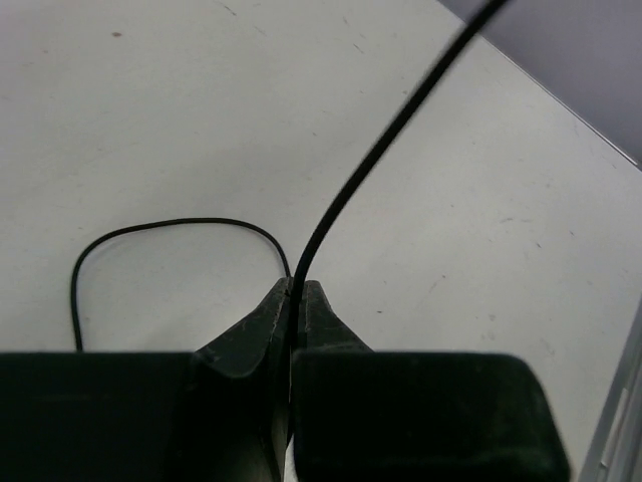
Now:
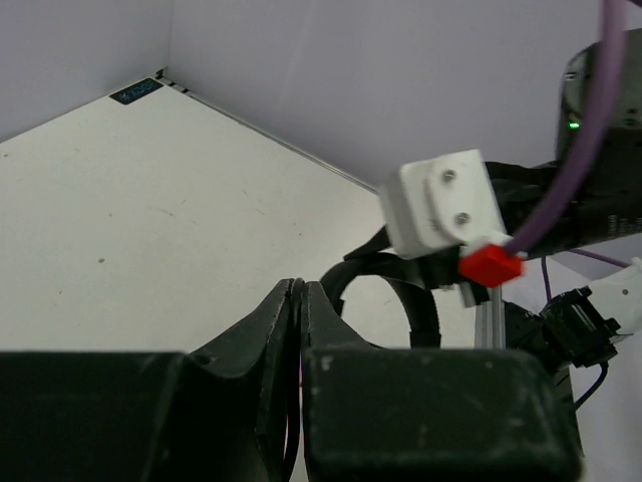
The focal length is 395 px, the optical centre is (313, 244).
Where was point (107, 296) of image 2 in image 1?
[105, 77]
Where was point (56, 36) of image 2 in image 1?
out of view
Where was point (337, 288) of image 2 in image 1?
moved
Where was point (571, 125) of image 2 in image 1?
moved
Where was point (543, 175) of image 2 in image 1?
moved
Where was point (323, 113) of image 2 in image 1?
out of view
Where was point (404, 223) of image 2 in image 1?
moved
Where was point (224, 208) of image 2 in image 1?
[309, 29]
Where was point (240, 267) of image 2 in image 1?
[303, 103]
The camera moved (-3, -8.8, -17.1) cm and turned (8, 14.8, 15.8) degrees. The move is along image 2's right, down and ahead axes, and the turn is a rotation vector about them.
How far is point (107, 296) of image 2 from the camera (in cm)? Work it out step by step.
In image 1: (105, 77)
Lens distortion: small
Corrected for the turn = (105, 77) rotated by (-8, -14.8, -15.8) degrees = (-75, 198)
Shift in x = -75 − 107 = -182 px
Pixels from centre = -75 − 313 = -388 px
Depth = (focal length × move right − pixels from centre × move ahead) ÷ shift = (395 × (-3) − (-388) × (-17.1)) ÷ (-182) = (-1185 − 6634.8) ÷ (-182) = -7819.8 ÷ (-182) = 43.0 cm
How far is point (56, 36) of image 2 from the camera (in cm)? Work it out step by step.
In image 1: out of view, so can't triangulate
Depth ≈ 51.9 cm
